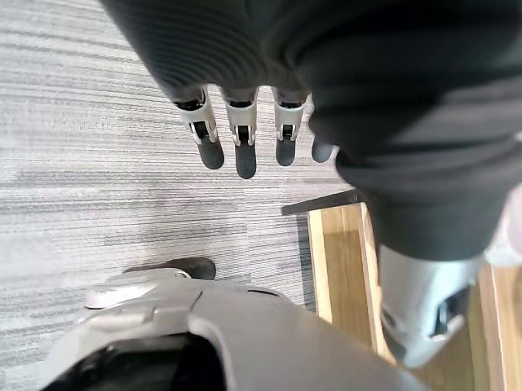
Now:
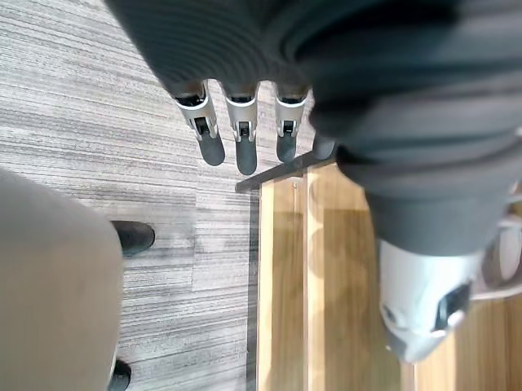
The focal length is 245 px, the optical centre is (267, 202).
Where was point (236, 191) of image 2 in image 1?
[282, 213]
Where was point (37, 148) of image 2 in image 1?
[107, 203]
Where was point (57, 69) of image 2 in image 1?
[114, 127]
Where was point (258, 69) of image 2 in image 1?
on the gripper
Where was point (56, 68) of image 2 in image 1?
[113, 126]
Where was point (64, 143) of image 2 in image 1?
[129, 194]
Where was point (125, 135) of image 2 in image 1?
[178, 178]
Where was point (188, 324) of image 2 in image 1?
hidden
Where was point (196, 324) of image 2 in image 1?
hidden
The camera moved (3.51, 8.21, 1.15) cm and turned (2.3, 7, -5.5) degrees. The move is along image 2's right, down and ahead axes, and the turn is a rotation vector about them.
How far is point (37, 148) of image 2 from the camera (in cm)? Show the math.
Match in image 1: (107, 203)
Lens distortion: small
Corrected for the turn = (107, 203) rotated by (-2.3, -7, 5.5) degrees = (61, 195)
Disparity in y = 195 - 148 = 47 px
Pixels from centre = 195 - 202 = -7 px
Depth = (focal length · move down - pixels from centre · move ahead) / disparity = (245 · 8.21 - (-7) · 1.15) / 47 = (2011.45 - (-8.05)) / 47 = 2019.5 / 47 = 43.0 cm
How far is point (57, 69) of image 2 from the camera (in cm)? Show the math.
Match in image 1: (114, 127)
Lens distortion: small
Corrected for the turn = (114, 127) rotated by (-2.3, -7, 5.5) degrees = (80, 115)
Disparity in y = 115 - 69 = 46 px
Pixels from centre = 115 - 202 = -87 px
Depth = (focal length · move down - pixels from centre · move ahead) / disparity = (245 · 8.21 - (-87) · 1.15) / 46 = (2011.45 - (-100.05)) / 46 = 2111.5 / 46 = 45.9 cm
